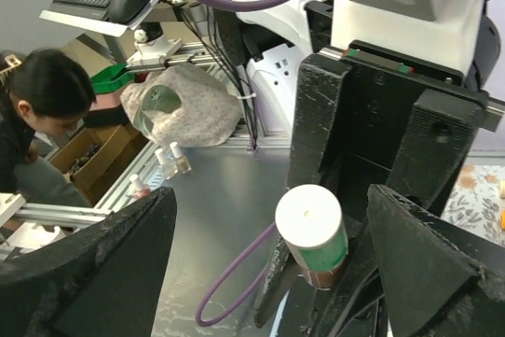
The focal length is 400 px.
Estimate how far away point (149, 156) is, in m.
0.925
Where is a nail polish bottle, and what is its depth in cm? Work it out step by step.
Position in the image: (183, 163)
Edges: (174, 142), (186, 173)
Span in the image = √((186 - 174)² + (173 - 142)²) = 33 px
Real span ≈ 6.9 cm
Depth = focal length × real span / span in the image = 400 × 6.9 / 33 = 83.6 cm
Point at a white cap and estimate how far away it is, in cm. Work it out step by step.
Position in the image: (308, 213)
Edges: (275, 217), (341, 217)
Span in the image = 341 - 275 = 66 px
Real span ≈ 2.3 cm
Depth = focal length × real span / span in the image = 400 × 2.3 / 66 = 13.9 cm
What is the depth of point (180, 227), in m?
0.730
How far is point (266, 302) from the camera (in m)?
0.185
